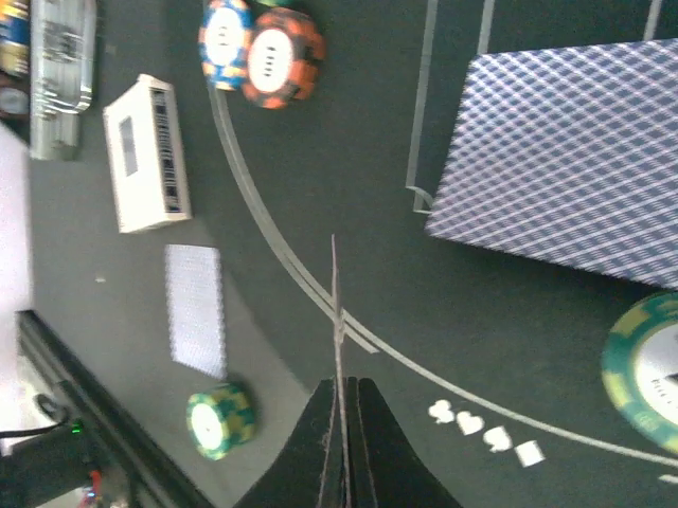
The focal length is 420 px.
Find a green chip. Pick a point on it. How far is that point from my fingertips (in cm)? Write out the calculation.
Where the fingertips would meet: at (346, 399), depth ≈ 9.6 cm
Green chip: at (641, 349), depth ≈ 10.0 cm
Ahead = object depth − fingertip depth = 10.0 − 9.6 = 0.4 cm
Right of the fingertips ≈ 7.2 cm
Down from the fingertips ≈ -1.0 cm
Distance = √(ahead² + right² + down²) = √(0.4² + 7.2² + (-1.0)²) = 7.3 cm
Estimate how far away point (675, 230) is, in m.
0.103
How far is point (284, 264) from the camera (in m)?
0.211
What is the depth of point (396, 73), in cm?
15.7
